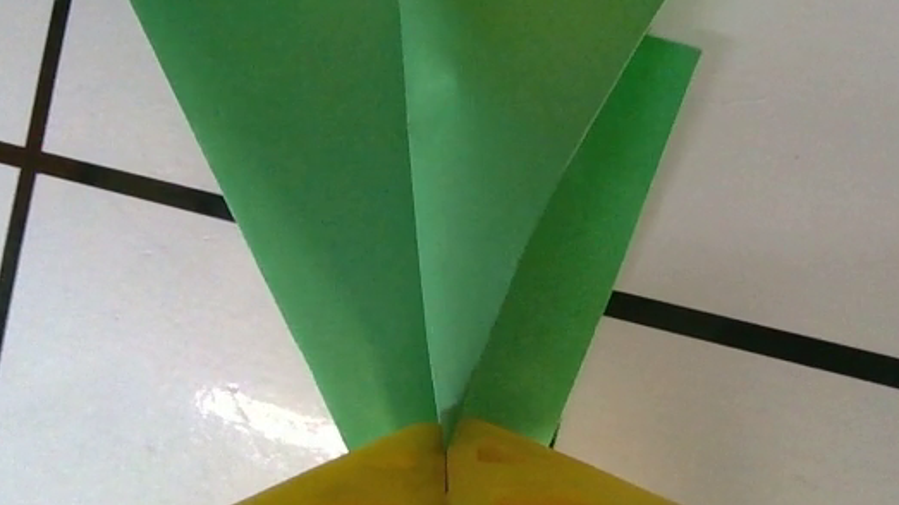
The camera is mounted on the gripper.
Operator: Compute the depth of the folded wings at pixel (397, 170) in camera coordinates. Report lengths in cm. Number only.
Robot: 11
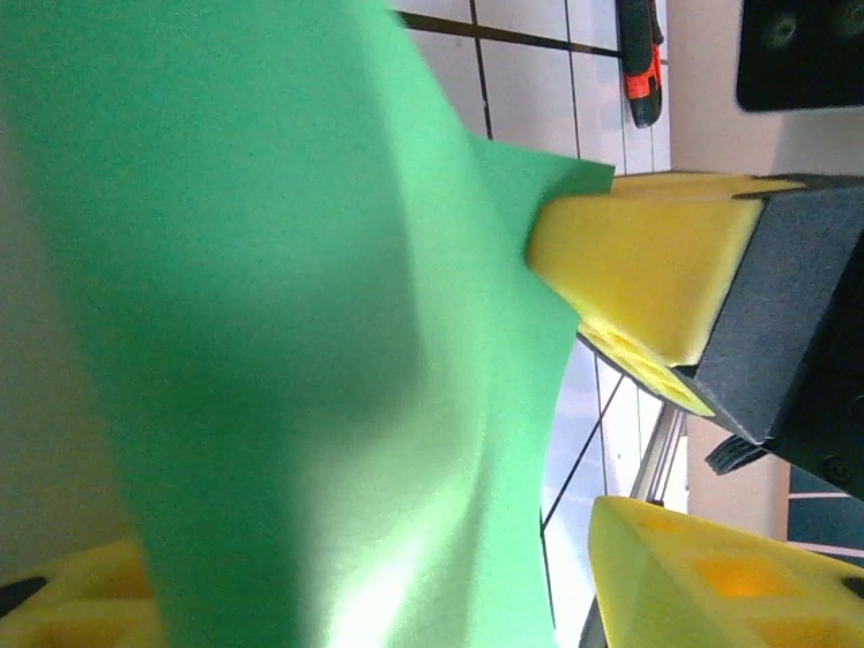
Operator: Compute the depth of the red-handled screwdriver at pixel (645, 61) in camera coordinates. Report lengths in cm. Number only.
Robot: 33
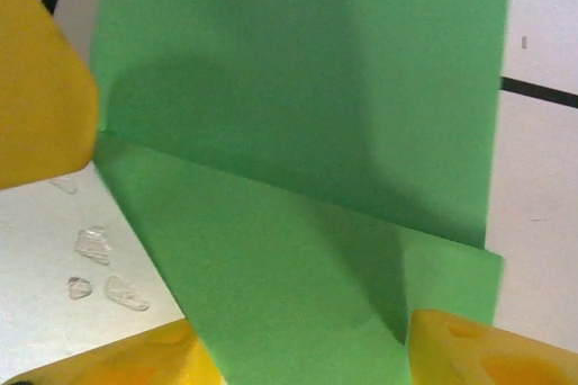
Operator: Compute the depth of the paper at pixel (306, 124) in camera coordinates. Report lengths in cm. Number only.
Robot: 11
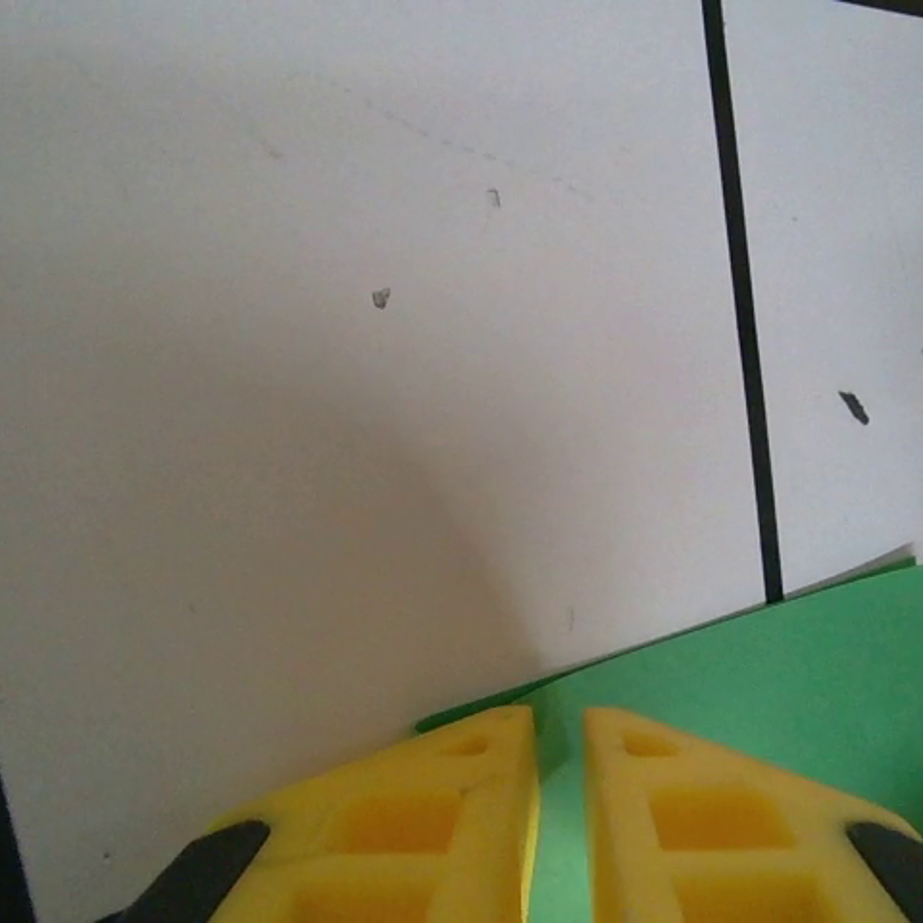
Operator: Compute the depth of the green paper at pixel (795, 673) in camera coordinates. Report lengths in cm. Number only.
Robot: 12
